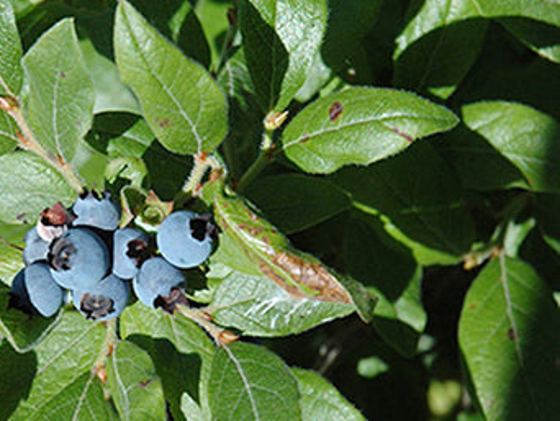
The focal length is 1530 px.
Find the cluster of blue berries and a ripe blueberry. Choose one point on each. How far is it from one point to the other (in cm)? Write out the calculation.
Cluster of blue berries: at (107, 259), depth ~ 19.8 cm
Ripe blueberry: at (77, 258), depth ~ 19.4 cm
Gap across the image ~ 0.4 cm
Depth gap = 19.8 - 19.4 = 0.4 cm
Total distance = sqrt(gap across the image**2 + depth gap**2) = sqrt(0.4**2 + 0.4**2) = 0.6 cm
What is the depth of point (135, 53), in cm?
19.5
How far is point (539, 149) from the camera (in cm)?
23.8
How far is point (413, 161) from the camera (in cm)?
24.1
